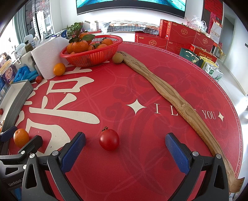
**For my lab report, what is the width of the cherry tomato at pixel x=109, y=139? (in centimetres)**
Looks like 2 centimetres.

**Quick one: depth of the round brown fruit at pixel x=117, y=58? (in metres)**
Maybe 0.20 metres.

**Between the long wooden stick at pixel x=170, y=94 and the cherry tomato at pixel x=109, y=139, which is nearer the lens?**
The cherry tomato, by the look of it.

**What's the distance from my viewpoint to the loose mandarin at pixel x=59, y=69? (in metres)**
0.18 metres or so.

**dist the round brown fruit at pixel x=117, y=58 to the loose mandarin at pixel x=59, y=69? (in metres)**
Around 0.14 metres.

